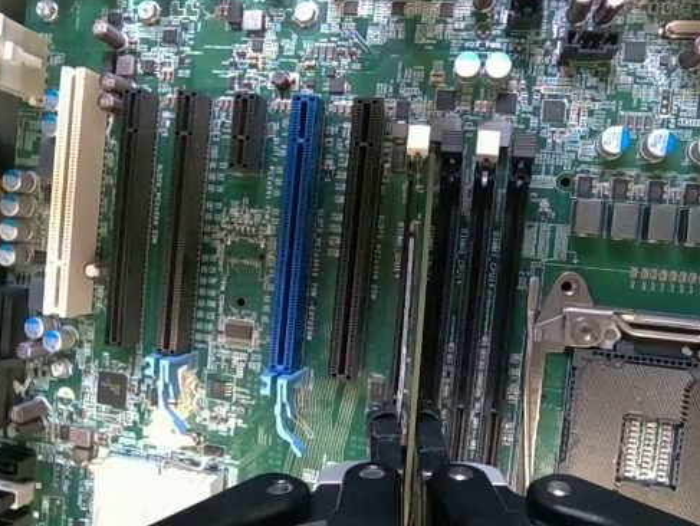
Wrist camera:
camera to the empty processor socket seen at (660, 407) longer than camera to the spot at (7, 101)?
Nope.
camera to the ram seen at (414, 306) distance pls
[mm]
183 millimetres.
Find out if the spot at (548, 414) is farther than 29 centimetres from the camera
Nope.
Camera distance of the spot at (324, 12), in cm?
19.0 centimetres.
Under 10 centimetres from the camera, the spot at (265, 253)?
Nope.
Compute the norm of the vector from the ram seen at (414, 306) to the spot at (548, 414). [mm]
53 millimetres.
